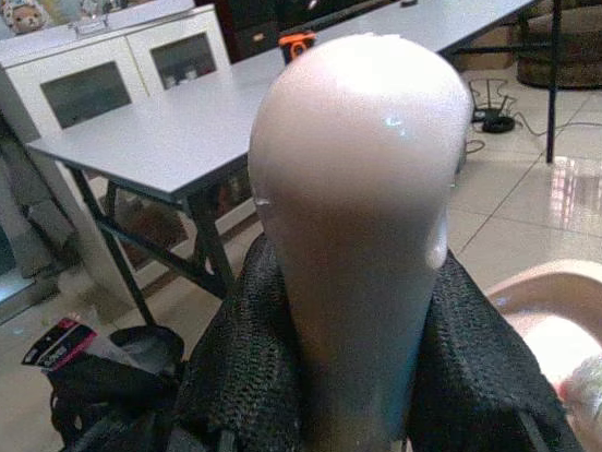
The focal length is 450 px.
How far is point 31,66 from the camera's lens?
3.733ft

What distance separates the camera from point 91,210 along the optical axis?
1053 mm

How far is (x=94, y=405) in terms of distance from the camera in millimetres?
849

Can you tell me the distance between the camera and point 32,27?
130.4cm

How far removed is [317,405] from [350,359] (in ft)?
0.044

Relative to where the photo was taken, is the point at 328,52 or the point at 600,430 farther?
the point at 600,430

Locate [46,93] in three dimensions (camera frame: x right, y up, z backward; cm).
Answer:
(-67.8, 35.3, -118.0)

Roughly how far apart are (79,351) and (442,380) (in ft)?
3.133

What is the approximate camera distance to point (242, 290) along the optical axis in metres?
0.068

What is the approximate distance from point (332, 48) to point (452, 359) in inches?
1.82

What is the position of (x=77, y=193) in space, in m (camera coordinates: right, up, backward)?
(-0.642, 0.092, -1.285)

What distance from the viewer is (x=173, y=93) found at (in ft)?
3.589

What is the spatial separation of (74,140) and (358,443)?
97.3 cm

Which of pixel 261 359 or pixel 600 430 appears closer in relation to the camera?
pixel 261 359

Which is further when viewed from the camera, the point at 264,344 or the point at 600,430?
the point at 600,430

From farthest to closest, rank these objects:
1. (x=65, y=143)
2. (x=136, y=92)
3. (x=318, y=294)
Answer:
(x=136, y=92), (x=65, y=143), (x=318, y=294)

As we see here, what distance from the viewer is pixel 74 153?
0.812 metres

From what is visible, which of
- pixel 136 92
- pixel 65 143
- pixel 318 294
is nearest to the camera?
pixel 318 294

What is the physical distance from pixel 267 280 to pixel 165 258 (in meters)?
0.818

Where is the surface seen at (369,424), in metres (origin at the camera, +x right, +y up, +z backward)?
(0.011, -0.031, -0.070)

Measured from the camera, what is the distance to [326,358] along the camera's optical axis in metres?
0.062

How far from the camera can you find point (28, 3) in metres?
1.295

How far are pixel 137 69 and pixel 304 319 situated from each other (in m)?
1.430
